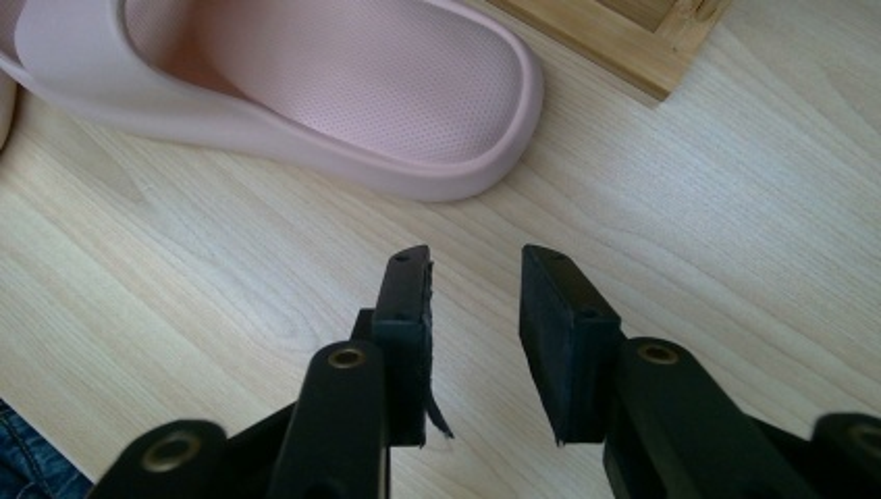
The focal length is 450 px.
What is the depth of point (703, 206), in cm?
20.1
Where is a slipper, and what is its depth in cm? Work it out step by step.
Location: (375, 90)
Opposite edges: (48, 100), (539, 100)
Size in the image = 539 - 48 = 491 px
Real size: about 22.6 cm
Depth = focal length * real size / size in the image = 450 * 22.6 / 491 = 20.7 cm
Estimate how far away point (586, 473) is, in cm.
19.5
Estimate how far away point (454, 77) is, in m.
0.184
